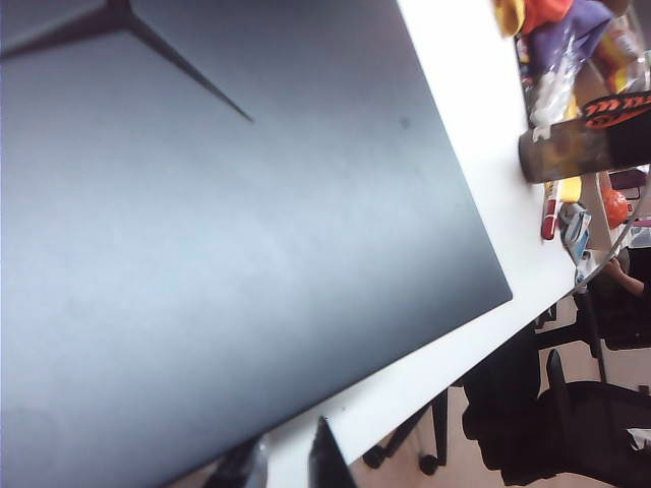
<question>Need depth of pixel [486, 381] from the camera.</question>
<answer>about 1.35 m</answer>
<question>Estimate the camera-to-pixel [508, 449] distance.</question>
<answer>about 1.35 m</answer>
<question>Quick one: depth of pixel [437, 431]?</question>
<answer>about 1.65 m</answer>
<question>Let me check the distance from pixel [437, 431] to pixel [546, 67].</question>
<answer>about 1.36 m</answer>
